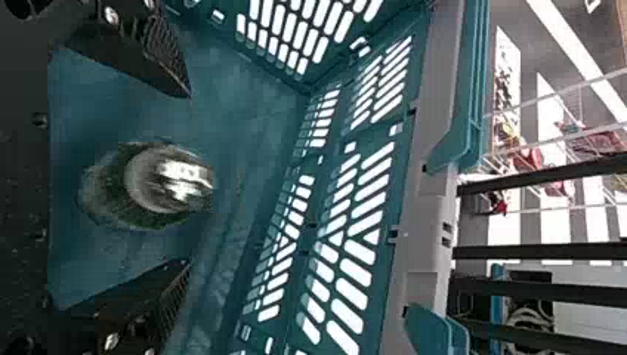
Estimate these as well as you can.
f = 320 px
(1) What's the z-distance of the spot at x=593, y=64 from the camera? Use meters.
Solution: 3.55m
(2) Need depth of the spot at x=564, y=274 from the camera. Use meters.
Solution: 1.53m
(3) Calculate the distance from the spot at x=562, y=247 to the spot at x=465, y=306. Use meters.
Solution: 0.76m
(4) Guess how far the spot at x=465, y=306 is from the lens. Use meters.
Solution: 1.75m
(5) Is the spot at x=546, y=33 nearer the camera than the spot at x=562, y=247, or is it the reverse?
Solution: the spot at x=562, y=247
